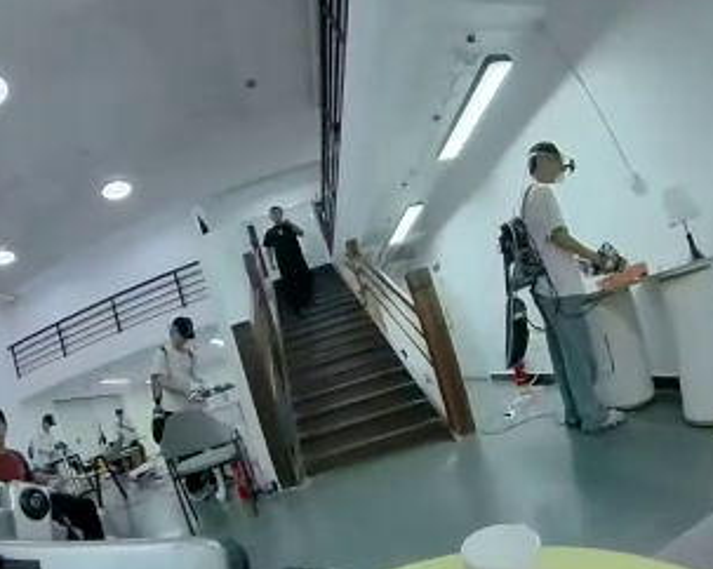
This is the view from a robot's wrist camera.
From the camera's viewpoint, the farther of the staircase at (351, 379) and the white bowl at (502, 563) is the staircase.
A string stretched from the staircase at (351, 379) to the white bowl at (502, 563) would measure 3.18 meters.
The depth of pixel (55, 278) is 6.06 meters.
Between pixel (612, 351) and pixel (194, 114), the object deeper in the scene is pixel (194, 114).
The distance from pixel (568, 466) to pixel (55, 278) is 8.64 meters.
